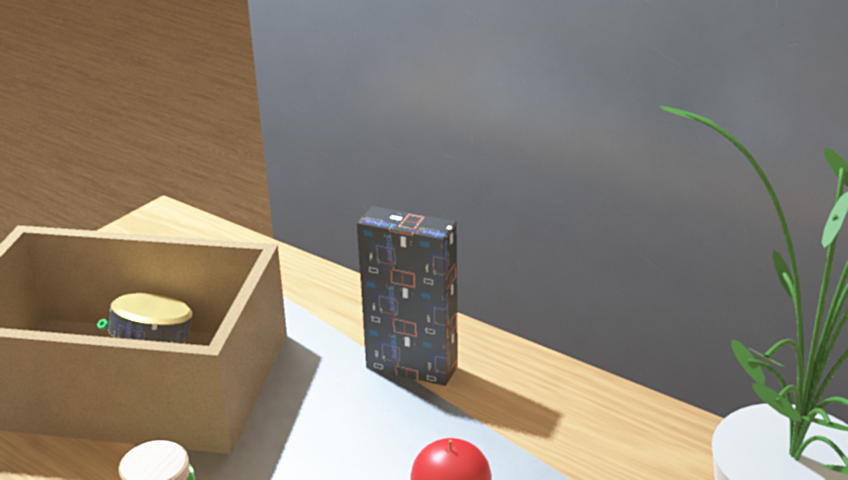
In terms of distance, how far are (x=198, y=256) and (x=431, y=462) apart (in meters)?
0.383

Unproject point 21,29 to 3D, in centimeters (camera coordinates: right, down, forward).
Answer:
(-165.8, -86.7, 465.9)

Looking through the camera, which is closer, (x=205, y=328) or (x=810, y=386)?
(x=810, y=386)

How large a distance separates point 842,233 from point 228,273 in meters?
0.658

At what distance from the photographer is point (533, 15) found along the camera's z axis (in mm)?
1319

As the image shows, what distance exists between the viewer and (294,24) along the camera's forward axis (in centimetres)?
156.6

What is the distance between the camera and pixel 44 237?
1246mm

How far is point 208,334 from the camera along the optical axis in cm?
127.4

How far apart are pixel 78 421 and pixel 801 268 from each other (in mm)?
783

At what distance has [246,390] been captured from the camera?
113.7 centimetres

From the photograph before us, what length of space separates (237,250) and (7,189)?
8.168 ft

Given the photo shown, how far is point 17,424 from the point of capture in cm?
113.5

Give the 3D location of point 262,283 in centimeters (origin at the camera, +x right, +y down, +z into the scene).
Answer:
(-16.7, 4.5, 116.6)

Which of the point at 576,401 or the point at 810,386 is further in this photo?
the point at 576,401

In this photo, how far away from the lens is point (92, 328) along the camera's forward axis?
1289 mm

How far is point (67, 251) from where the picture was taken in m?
1.251

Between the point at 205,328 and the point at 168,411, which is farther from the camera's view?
the point at 205,328
